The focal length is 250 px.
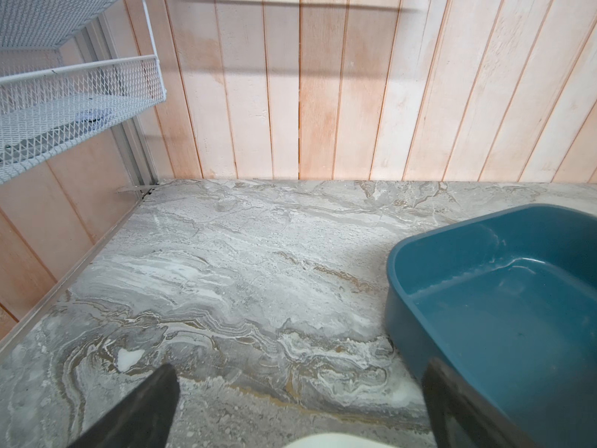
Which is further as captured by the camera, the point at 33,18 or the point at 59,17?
the point at 59,17

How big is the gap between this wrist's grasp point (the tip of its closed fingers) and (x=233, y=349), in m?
0.138

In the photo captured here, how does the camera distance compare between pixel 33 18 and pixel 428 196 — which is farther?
pixel 428 196

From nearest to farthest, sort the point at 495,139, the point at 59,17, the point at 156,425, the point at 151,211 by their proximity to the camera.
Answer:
the point at 156,425 < the point at 59,17 < the point at 151,211 < the point at 495,139

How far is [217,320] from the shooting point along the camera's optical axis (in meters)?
0.232

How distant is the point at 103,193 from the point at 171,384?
406 millimetres

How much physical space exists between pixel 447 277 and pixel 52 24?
1.477ft

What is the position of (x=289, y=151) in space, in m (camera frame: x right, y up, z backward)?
(-0.018, 0.125, -0.466)

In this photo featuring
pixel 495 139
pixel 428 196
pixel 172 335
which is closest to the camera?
pixel 172 335

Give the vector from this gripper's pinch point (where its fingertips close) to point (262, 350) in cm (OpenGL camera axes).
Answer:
(-3.0, -4.6, -11.7)

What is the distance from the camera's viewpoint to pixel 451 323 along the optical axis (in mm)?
222

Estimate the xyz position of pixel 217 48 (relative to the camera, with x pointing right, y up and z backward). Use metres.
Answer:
(-0.124, 0.249, -0.389)

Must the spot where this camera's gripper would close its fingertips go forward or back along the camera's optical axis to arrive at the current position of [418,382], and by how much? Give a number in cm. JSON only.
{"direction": "forward", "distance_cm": 8.7}

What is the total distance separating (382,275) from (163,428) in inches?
9.15

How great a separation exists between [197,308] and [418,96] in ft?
1.448

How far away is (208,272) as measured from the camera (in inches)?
10.94

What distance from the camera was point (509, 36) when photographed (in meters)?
0.378

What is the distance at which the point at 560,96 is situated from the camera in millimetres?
416

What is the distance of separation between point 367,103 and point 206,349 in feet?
1.340

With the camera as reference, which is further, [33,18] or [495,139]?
[495,139]

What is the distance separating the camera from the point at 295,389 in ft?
0.607

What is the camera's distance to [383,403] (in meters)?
0.177

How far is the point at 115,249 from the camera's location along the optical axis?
308 mm

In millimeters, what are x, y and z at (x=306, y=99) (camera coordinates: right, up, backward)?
(13, 194, -424)

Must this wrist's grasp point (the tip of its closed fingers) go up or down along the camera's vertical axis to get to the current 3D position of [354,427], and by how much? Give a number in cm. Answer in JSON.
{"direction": "down", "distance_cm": 7.6}

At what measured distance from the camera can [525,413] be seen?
0.169m

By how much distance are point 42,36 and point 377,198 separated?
1.393 feet
